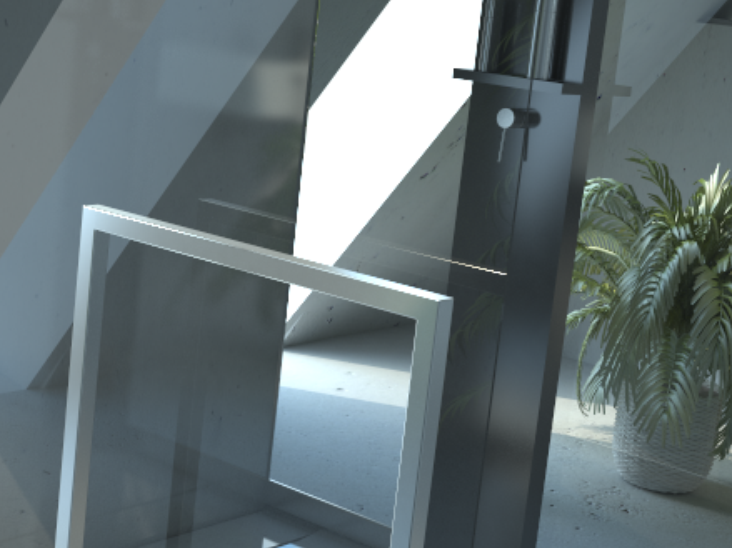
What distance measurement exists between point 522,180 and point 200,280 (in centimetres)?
95

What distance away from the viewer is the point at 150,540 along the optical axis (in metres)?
2.24

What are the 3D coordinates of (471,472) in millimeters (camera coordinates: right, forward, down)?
(131, 1856, 247)

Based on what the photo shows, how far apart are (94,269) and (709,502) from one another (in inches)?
51.0

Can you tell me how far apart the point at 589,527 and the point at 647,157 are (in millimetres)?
739

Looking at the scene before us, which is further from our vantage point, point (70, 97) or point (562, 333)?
point (562, 333)

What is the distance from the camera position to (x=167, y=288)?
218 centimetres

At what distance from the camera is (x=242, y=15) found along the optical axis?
204cm

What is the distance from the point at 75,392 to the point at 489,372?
0.64 metres

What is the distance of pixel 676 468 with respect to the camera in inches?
110

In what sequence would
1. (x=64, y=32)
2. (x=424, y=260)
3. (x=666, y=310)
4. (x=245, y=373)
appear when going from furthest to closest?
(x=666, y=310)
(x=64, y=32)
(x=245, y=373)
(x=424, y=260)

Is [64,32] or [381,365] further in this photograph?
[64,32]

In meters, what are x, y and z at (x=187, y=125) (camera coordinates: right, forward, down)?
(-0.26, 2.13, -0.21)

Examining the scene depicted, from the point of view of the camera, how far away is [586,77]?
280 centimetres

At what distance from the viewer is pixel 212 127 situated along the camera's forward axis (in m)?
2.09

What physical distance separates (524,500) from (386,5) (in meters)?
1.36

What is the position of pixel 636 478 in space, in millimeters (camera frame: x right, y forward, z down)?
(519, 2855, 393)

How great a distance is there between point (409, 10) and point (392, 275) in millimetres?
340

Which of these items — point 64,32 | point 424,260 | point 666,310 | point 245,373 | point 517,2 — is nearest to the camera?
point 517,2

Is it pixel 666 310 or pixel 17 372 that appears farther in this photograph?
pixel 666 310

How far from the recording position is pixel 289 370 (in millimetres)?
2036

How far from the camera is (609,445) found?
9.47ft

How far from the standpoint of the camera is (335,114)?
1949 mm
